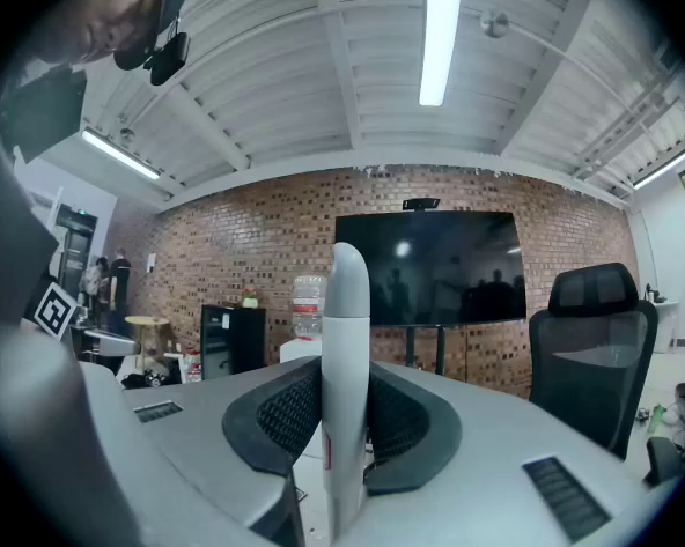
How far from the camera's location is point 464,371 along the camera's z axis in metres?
1.210

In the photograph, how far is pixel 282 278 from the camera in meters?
1.609

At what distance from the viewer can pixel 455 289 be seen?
946mm

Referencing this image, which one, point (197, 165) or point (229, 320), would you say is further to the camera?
point (197, 165)

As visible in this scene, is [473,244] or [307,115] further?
[307,115]

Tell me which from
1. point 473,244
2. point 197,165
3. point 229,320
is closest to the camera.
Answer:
point 473,244

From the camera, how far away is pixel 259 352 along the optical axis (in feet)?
4.729

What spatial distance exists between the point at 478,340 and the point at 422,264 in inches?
37.56

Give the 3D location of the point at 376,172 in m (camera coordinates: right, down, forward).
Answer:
(0.347, -1.031, 1.609)

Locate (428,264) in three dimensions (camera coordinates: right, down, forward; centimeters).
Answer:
(52.9, -5.4, 100.3)

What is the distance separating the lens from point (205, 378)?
1146 mm

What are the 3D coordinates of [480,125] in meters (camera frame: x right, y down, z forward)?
(1.571, -1.674, 1.267)

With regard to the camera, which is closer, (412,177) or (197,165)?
(412,177)

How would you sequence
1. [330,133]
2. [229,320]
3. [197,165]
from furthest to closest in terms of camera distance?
[197,165] > [330,133] > [229,320]

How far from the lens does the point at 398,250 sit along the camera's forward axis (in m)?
1.057

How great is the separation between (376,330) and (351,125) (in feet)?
6.324

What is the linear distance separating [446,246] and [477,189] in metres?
1.085

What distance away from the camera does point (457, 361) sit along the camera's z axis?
1.237 meters

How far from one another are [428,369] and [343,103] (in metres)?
2.603

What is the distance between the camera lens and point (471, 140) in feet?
4.942

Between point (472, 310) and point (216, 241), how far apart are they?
101.17 inches

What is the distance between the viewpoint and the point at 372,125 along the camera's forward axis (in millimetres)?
1559

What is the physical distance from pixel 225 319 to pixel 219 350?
0.865ft
